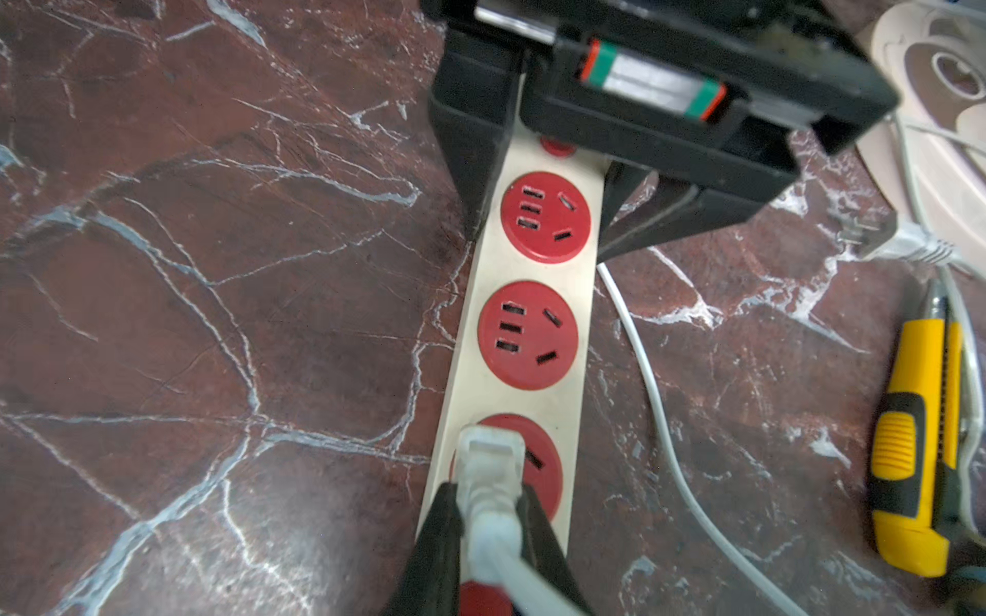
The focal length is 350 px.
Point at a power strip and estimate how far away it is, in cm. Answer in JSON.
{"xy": [480, 399], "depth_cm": 11.5}
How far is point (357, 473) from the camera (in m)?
0.131
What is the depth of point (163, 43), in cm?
15.2
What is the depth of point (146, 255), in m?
0.132
